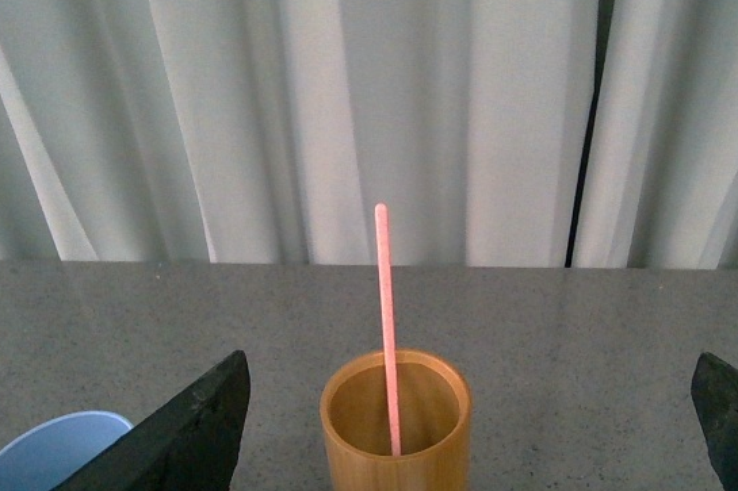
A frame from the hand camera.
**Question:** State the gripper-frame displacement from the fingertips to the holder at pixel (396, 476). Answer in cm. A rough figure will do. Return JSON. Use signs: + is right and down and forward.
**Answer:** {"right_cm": -2, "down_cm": 16, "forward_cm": 9}

